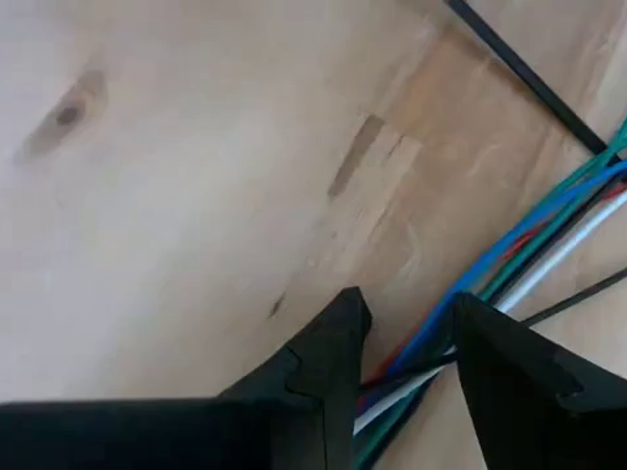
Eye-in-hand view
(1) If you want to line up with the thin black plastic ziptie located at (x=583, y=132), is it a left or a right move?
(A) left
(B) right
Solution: B
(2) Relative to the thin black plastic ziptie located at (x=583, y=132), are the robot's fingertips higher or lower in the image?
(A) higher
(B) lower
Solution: B
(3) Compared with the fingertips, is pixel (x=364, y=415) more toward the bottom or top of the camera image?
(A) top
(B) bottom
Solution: B
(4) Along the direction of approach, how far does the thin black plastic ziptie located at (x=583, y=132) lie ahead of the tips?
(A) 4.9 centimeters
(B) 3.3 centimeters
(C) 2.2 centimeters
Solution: B
